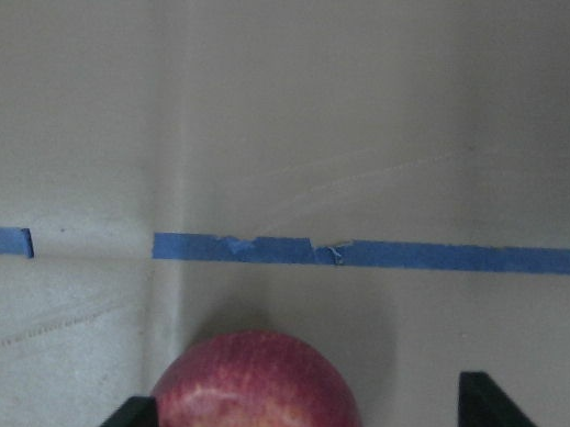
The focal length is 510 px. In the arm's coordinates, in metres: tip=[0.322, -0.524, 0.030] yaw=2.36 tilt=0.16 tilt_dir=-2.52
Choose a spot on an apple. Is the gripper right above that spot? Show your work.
Apple: pixel (252, 396)
Spot straight below the gripper: (300, 385)
Gap right in the picture ≈ -0.015 m
Gap up in the picture ≈ 0.001 m
Picture right, in the arm's axes = (cos(yaw), sin(yaw)) = (cos(2.36), sin(2.36)) = (-0.710, 0.704)
Picture up, in the arm's axes = (-sin(yaw), cos(yaw)) = (-0.704, -0.710)
Move = gap right × picture right + gap up × picture up = -0.015 × (-0.710, 0.704) + 0.001 × (-0.704, -0.710) = (0.010, -0.011) m
Goal = tip + move = (0.322, -0.524) + (0.010, -0.011) = (0.332, -0.535) m
Length of the move = √(0.010² + (-0.011)²) = 0.015 m
Lined up (within 0.02 m)? 0.015 < 0.02, so yes
